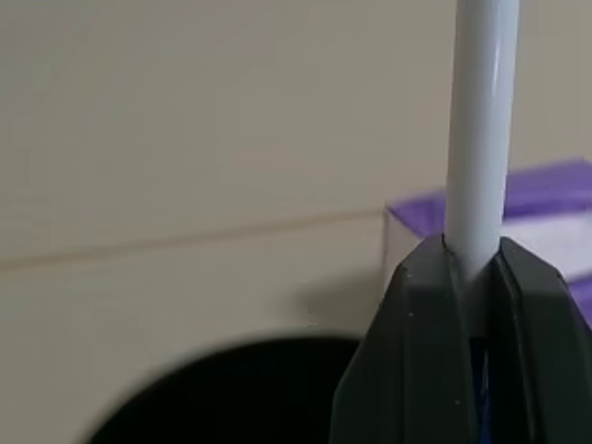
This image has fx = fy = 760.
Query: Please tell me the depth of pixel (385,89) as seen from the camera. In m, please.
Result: It's 0.568 metres away.
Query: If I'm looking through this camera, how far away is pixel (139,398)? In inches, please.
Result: I'd estimate 5.5 inches.
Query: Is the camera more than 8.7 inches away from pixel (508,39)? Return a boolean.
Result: False
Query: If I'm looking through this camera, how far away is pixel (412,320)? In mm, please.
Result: Maybe 99 millimetres.
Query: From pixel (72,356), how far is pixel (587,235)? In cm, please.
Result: About 21.6 centimetres.
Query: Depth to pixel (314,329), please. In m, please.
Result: Close to 0.336 metres.
